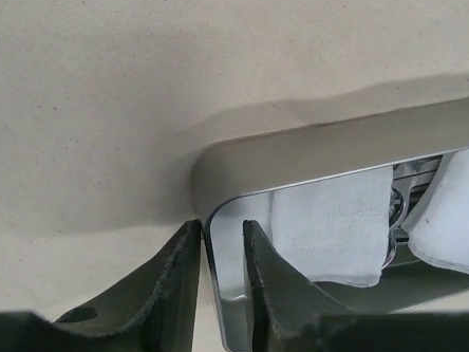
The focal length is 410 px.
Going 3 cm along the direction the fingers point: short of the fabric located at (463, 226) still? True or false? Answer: False.
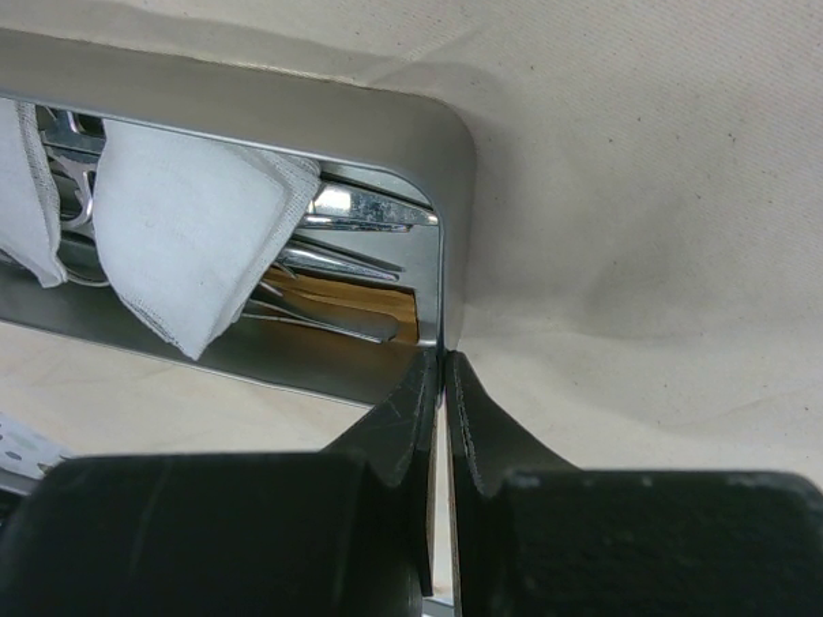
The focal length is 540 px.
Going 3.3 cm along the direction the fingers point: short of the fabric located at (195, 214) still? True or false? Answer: False.
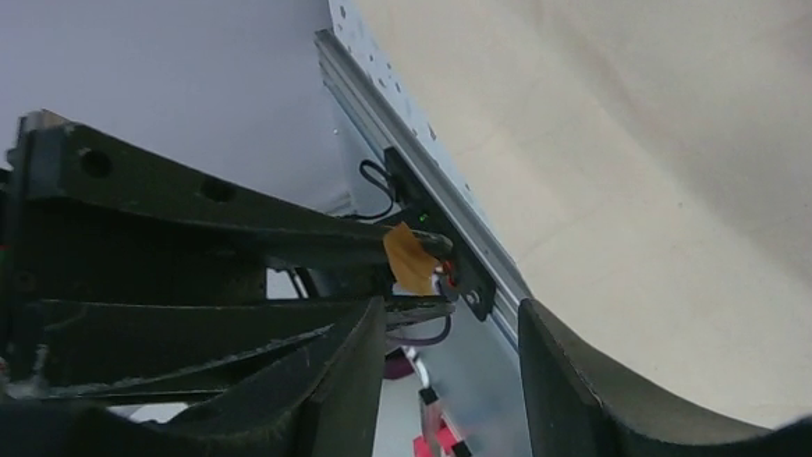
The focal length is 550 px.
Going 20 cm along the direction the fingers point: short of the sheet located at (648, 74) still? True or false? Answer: False.
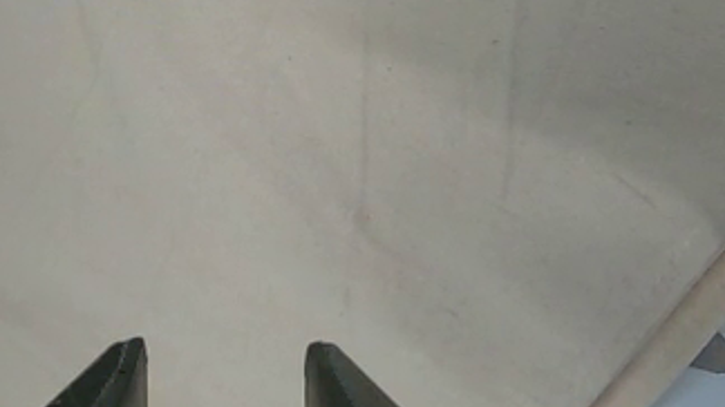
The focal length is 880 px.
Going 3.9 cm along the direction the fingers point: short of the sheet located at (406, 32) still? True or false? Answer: True.
